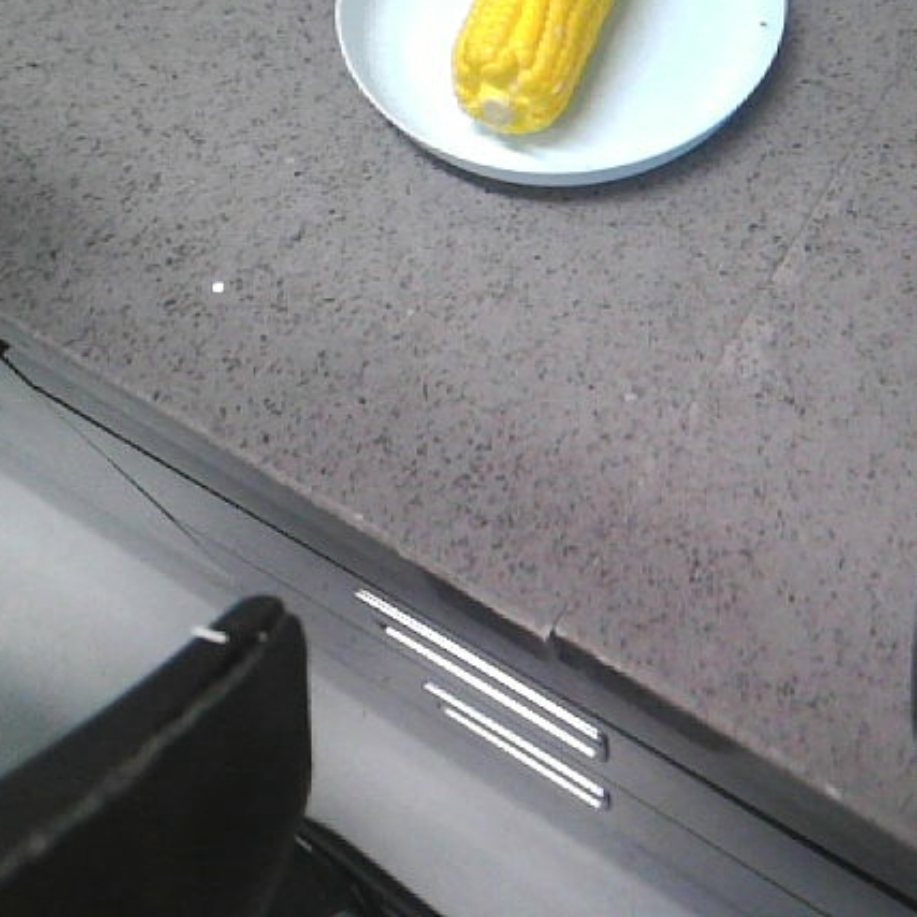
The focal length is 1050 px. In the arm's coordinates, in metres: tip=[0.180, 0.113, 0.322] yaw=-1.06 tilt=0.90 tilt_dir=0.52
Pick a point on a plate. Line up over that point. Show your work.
Plate: at (696, 24)
Spot straight below the gripper: (642, 884)
Gap right in the picture ≈ 0.034 m
Gap up in the picture ≈ 0.329 m
Picture right, in the arm's axes = (cos(yaw), sin(yaw)) = (cos(-1.06), sin(-1.06)) = (0.489, -0.872)
Picture up, in the arm's axes = (-sin(yaw), cos(yaw)) = (0.872, 0.489)
Move = gap right · picture right + gap up · picture up = 0.034 · (0.489, -0.872) + 0.329 · (0.872, 0.489) = (0.304, 0.131) m
Target = tip + move = (0.180, 0.113) + (0.304, 0.131) = (0.484, 0.244) m
Distance to move = √(0.304² + 0.131²) = 0.331 m
Lined up before the move (within 0.02 m)? 0.331 ≥ 0.02, so no
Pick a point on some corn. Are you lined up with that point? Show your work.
Corn: at (529, 35)
Spot straight below the gripper: (642, 884)
Gap right in the picture ≈ -0.031 m
Gap up in the picture ≈ 0.275 m
Picture right, in the arm's axes = (cos(yaw), sin(yaw)) = (cos(-1.06), sin(-1.06)) = (0.489, -0.872)
Picture up, in the arm's axes = (-sin(yaw), cos(yaw)) = (0.872, 0.489)
Move = gap right · picture right + gap up · picture up = -0.031 · (0.489, -0.872) + 0.275 · (0.872, 0.489) = (0.225, 0.162) m
Target = tip + move = (0.180, 0.113) + (0.225, 0.162) = (0.405, 0.275) m
Distance to move = √(0.225² + 0.162²) = 0.277 m
Lined up (within 0.02 m)? 0.277 ≥ 0.02, so no
